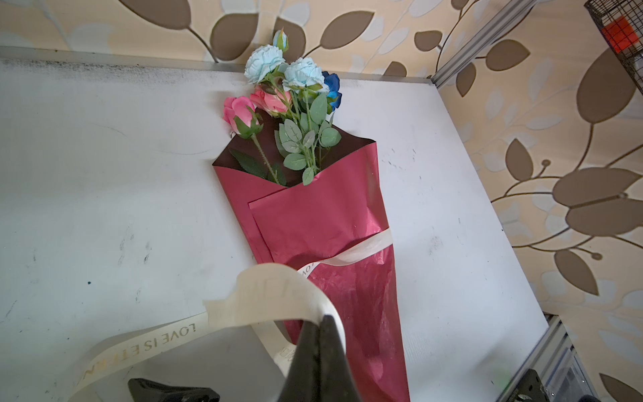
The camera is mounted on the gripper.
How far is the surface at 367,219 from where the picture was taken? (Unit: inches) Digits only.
14.7

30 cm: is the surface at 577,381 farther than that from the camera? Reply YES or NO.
YES.

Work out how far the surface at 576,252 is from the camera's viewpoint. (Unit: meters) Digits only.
0.558

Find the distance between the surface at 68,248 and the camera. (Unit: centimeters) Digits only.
25.0

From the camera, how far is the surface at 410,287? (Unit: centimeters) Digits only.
42.9

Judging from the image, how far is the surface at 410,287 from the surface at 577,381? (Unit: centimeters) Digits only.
54.8

